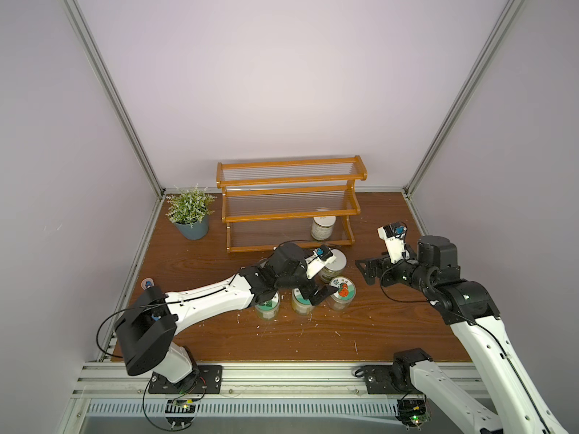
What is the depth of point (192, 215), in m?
0.96
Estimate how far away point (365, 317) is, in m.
0.86
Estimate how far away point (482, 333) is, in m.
0.43
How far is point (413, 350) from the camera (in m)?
0.69
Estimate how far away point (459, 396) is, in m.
0.53
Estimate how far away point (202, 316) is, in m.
0.49
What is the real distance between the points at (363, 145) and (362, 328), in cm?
69.7
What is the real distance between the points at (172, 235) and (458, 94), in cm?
118.1
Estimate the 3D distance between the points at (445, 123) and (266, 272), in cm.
88.8
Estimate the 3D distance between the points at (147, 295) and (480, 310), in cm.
57.6
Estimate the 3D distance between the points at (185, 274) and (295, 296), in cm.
43.6
